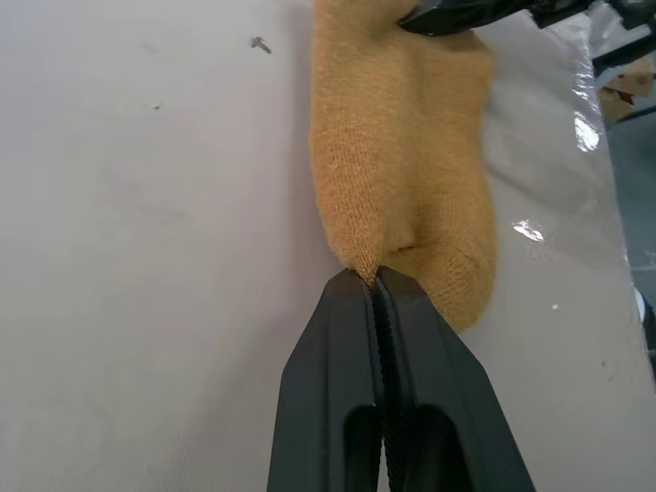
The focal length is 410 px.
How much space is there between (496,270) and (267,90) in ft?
0.316

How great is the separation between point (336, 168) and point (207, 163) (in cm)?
3.6

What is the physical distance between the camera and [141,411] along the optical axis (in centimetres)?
8.0

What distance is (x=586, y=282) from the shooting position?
5.95 inches

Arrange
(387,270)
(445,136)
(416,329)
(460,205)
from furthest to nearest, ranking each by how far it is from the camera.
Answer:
(445,136) → (460,205) → (387,270) → (416,329)

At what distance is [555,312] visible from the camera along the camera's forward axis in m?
0.134

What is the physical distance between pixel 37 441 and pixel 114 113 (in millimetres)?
83

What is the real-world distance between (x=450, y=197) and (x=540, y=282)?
0.045 m

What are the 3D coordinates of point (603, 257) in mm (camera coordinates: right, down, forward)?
(113, 4, 164)

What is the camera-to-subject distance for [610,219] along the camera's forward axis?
180mm

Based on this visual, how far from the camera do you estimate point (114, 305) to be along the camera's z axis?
3.45 inches

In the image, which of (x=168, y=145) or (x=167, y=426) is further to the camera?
(x=168, y=145)

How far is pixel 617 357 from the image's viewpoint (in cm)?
13.6

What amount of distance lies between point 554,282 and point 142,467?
5.38 inches

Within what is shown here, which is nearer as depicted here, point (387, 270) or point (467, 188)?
point (387, 270)

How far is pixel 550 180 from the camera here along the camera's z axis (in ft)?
0.580

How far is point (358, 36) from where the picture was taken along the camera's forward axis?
0.483 feet

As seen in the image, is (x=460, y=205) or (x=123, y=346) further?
(x=460, y=205)

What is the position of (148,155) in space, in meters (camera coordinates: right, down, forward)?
(-0.049, -0.025, 0.109)

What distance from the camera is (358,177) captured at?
110 millimetres

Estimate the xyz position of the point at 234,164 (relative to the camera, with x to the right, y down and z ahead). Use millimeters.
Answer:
(-27, -24, 115)

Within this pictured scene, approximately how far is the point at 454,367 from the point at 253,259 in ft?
0.186

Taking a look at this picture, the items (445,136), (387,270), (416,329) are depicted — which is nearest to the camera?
(416,329)
